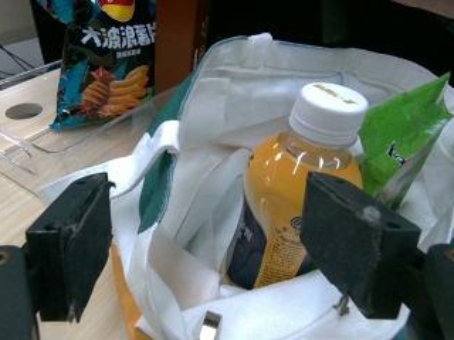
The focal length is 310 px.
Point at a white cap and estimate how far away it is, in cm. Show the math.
Pixel: (329, 108)
Opposite edges: (295, 102), (359, 125)
Apparent size = sqrt((359 - 295)^2 + (125 - 102)^2) = 68 px
Actual size ≈ 2.8 cm
Distance = focal length * actual size / apparent size = 310 * 2.8 / 68 = 12.8 cm
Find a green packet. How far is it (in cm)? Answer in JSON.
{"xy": [405, 122], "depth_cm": 17.3}
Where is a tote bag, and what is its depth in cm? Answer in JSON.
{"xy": [169, 169], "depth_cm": 16.1}
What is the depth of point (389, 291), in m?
0.070
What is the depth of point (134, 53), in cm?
35.1
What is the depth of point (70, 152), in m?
0.251
